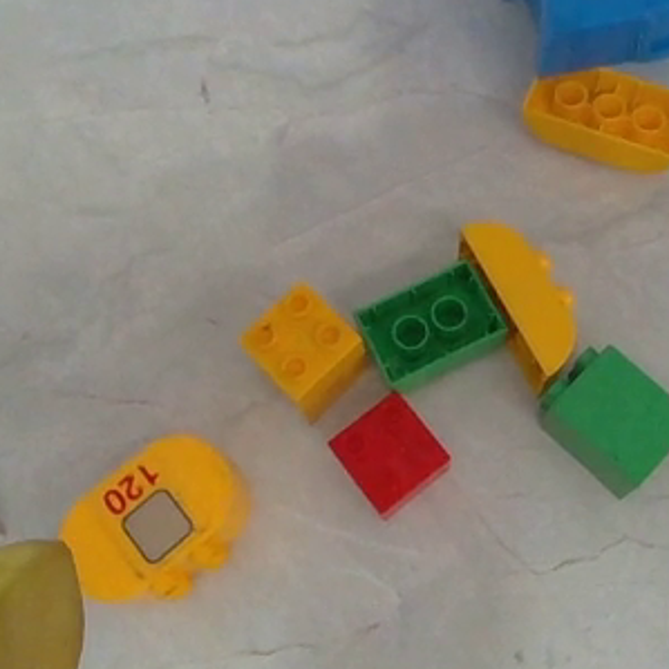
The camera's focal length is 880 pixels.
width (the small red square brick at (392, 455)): 3.1 cm.
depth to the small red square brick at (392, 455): 30.7 cm.
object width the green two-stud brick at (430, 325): 3.4 cm.
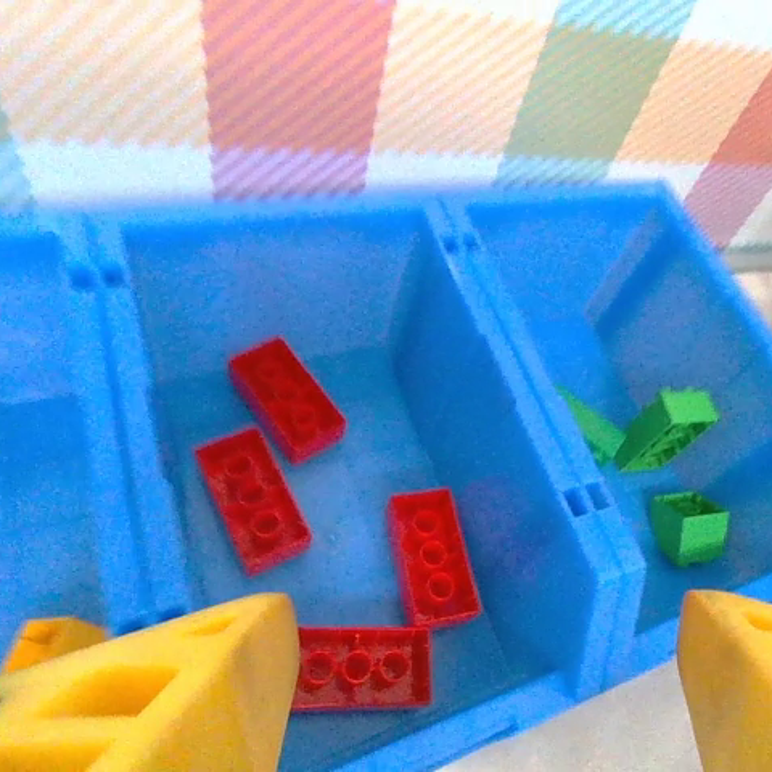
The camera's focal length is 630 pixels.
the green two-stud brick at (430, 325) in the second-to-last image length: 5.0 cm.
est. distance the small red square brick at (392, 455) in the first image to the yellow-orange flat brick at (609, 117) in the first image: 15.8 cm.
